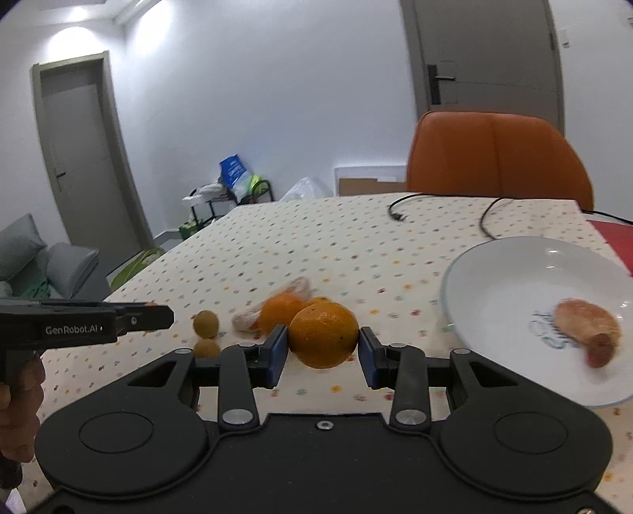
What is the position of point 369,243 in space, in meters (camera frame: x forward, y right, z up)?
(0.377, 0.057, 0.024)

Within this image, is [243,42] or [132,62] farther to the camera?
[132,62]

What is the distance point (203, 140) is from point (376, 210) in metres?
1.997

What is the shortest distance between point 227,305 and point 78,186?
2.575 metres

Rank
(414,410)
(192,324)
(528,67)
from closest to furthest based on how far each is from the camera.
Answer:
(414,410)
(192,324)
(528,67)

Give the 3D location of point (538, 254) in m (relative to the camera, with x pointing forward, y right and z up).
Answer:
(0.244, 0.217, 0.007)

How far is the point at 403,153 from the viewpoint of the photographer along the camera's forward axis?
159.0 cm

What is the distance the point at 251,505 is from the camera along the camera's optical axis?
0.109 feet

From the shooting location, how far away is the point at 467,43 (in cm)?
111.3

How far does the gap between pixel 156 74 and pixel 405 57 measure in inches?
76.83

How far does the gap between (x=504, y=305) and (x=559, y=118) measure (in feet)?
5.462

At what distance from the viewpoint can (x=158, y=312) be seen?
19.3 centimetres

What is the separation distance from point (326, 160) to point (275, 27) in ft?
3.155

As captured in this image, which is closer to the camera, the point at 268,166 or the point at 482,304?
the point at 482,304

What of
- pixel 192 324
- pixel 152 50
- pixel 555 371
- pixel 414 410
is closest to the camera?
pixel 414 410

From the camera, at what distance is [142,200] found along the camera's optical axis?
235.7 cm

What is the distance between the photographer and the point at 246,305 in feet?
0.992

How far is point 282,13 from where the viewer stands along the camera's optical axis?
1328 mm

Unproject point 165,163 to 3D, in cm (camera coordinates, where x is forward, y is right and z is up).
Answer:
(221.7, -139.9, 86.5)

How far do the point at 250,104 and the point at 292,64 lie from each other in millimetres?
403

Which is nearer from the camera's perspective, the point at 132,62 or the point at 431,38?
the point at 431,38

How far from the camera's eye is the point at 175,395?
0.060m

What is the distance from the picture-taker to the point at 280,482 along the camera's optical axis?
0.039m
